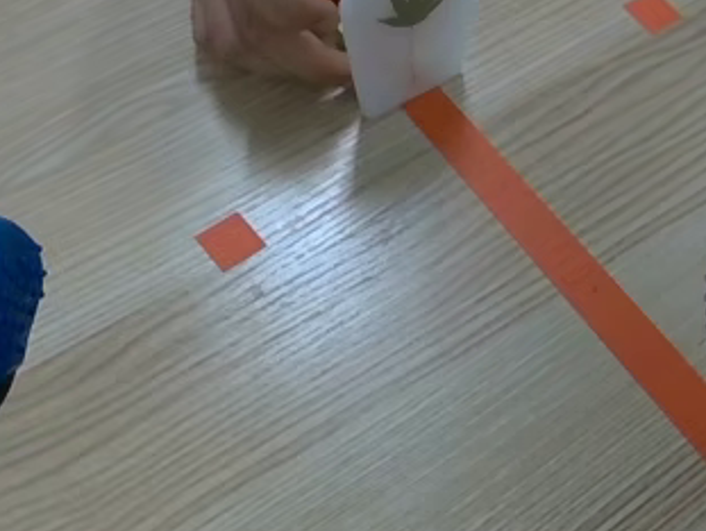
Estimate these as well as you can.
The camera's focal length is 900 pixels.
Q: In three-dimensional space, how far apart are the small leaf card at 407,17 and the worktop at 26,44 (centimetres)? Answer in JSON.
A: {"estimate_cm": 18}
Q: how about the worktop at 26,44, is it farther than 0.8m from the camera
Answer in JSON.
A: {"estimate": false}
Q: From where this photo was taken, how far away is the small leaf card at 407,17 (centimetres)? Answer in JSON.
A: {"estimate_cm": 33}
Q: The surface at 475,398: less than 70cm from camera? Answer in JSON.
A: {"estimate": true}
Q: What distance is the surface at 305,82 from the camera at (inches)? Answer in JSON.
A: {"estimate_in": 15}
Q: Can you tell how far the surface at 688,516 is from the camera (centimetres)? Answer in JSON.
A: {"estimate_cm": 30}
